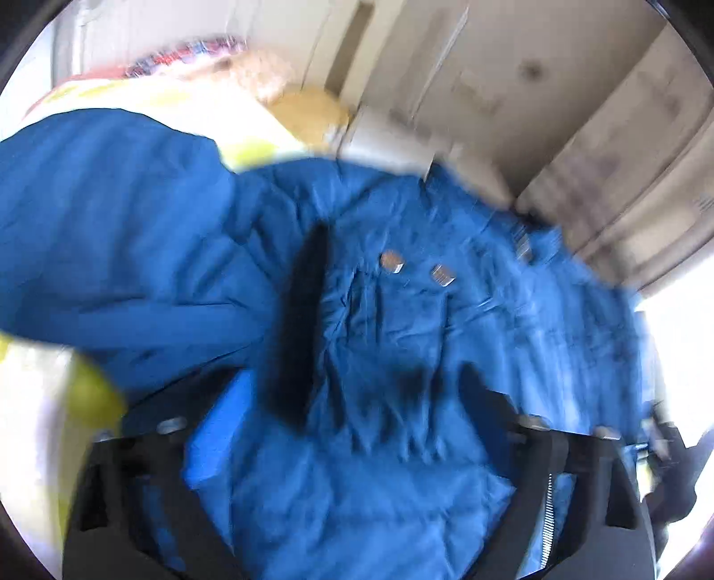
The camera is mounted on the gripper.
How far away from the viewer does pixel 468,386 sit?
Roughly 105 millimeters.
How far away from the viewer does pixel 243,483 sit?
Roughly 92 millimeters.
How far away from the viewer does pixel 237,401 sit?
Roughly 91 millimeters.
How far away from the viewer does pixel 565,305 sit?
Roughly 234 millimeters.
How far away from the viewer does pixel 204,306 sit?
Roughly 112 millimeters.
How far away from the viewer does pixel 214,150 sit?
Roughly 133 millimeters.
